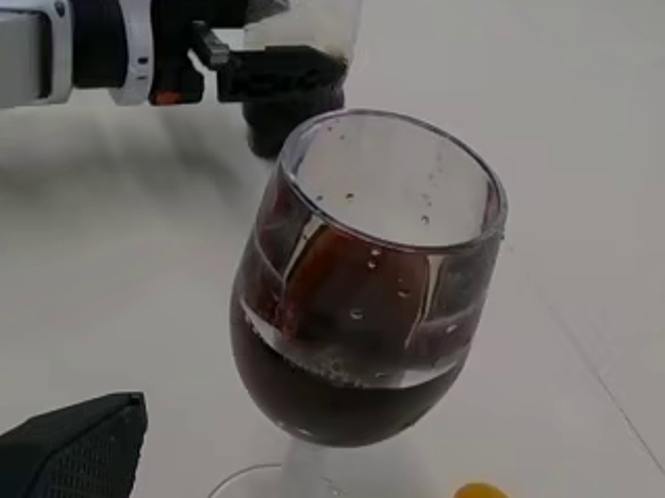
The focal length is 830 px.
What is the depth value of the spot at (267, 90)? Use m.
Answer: 0.452m
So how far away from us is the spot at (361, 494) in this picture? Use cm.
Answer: 33.7cm
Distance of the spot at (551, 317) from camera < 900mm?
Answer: yes
